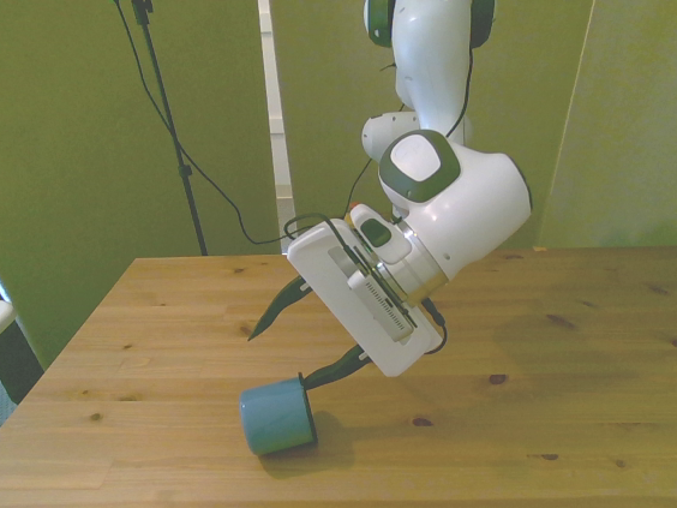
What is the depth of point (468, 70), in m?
0.64
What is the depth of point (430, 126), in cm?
68.3
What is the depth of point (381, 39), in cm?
79.4
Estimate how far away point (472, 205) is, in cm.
48.5
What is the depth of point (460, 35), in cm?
61.3
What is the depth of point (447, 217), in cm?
49.2
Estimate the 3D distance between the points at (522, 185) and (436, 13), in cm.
28.4
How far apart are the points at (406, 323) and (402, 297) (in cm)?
3.5
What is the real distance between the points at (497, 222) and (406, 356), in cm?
18.1
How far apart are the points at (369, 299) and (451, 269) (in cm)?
9.6
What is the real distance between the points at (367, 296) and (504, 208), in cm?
17.2
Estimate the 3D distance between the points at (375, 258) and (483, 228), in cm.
11.6
